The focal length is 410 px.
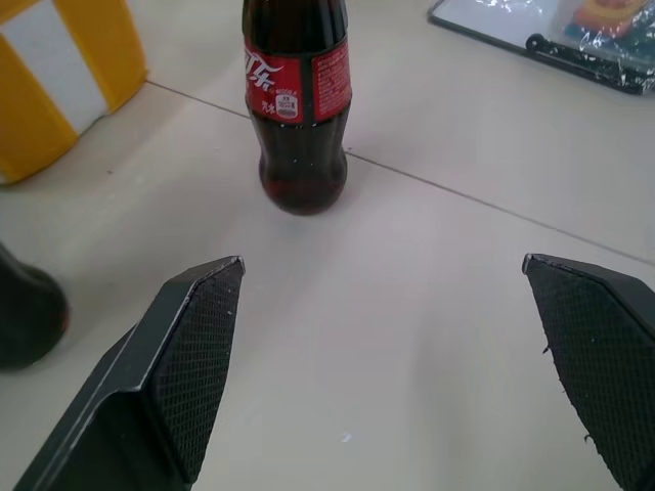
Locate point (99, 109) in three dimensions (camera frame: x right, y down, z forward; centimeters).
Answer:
(-17.4, -10.6, 31.0)

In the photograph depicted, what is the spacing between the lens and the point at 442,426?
0.200 m

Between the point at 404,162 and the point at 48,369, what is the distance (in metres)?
0.263

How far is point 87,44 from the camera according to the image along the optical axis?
11.02 inches

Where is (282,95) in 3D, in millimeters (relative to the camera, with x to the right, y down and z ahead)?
(-20, -74, 199)

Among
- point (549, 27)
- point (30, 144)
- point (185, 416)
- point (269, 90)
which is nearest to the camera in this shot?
point (185, 416)

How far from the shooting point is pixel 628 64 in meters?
0.358

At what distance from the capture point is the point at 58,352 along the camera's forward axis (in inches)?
8.51

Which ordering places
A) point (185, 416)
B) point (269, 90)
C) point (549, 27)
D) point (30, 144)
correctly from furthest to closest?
point (549, 27) > point (30, 144) > point (269, 90) > point (185, 416)

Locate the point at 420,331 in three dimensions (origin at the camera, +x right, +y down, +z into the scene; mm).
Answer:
(55, 49, 229)

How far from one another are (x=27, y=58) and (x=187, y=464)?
0.279 m

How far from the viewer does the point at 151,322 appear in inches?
2.64

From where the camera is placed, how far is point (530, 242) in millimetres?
269

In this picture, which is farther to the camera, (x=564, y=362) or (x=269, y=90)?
(x=269, y=90)

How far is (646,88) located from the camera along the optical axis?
35.7 centimetres

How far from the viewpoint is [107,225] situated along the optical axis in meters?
0.268

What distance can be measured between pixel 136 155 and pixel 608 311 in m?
0.315

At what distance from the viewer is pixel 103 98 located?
1.017ft

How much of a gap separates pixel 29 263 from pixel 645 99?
515mm

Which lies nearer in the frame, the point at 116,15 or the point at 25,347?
the point at 25,347

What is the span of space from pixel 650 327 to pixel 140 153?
1.056ft

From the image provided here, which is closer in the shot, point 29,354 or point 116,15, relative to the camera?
point 29,354

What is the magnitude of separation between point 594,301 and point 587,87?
0.391 meters
